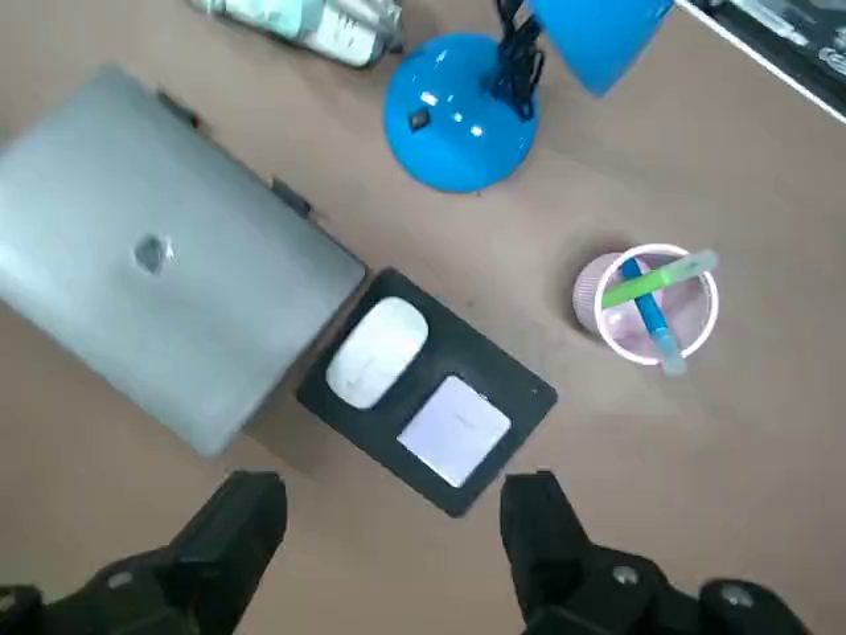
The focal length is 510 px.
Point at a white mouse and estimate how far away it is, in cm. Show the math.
Position in the image: (389, 336)
Endpoints: (340, 396), (414, 307)
Size in the image = √((414 − 340)² + (396 − 307)²) = 116 px
True size ≈ 11.1 cm
Depth = focal length × true size / size in the image = 510 × 11.1 / 116 = 48.8 cm
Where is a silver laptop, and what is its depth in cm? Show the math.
Position in the image: (151, 254)
Endpoints: (72, 351), (227, 157)
Size in the image = √((227 − 72)² + (351 − 157)²) = 248 px
True size ≈ 21.1 cm
Depth = focal length × true size / size in the image = 510 × 21.1 / 248 = 43.4 cm
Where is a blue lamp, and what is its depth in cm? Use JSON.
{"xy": [463, 99], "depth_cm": 45.8}
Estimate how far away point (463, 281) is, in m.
0.48
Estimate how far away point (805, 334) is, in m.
0.46
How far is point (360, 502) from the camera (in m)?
0.51
